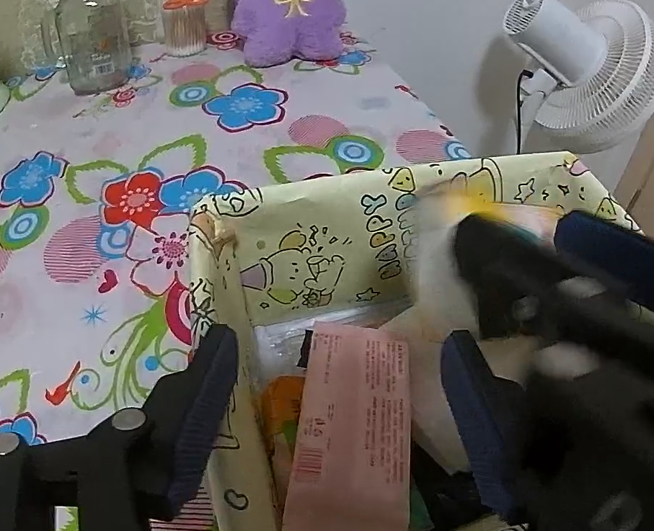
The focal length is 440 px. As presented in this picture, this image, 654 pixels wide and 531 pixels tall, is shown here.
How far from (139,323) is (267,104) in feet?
0.845

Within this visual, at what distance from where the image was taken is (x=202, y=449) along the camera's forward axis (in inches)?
3.36

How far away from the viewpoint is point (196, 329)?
132mm

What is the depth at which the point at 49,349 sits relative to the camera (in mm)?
228

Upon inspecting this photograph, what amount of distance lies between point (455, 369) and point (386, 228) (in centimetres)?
10.9

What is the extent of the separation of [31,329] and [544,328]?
280mm

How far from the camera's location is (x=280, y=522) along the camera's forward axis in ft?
0.401

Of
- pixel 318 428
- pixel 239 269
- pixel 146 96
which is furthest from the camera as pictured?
pixel 146 96

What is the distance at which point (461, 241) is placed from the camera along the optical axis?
11.3cm

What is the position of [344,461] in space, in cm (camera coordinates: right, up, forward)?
(0.5, -6.6, 13.8)

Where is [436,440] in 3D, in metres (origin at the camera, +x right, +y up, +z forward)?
(0.040, -0.065, 0.152)

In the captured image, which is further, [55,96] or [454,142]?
[55,96]

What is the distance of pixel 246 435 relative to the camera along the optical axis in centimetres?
12.7

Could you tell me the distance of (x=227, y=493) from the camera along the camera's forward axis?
101 mm

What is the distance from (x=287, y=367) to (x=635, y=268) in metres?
0.164

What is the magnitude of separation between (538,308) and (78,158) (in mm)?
394

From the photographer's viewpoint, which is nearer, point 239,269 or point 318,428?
point 318,428

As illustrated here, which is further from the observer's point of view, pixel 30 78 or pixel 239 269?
pixel 30 78

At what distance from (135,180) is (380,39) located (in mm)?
488

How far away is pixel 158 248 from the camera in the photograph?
28.4 cm

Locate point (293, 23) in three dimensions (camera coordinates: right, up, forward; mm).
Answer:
(-39, 267, 440)

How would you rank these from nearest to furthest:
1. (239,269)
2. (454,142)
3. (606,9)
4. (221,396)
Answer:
(221,396) → (239,269) → (454,142) → (606,9)

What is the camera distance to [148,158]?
350mm
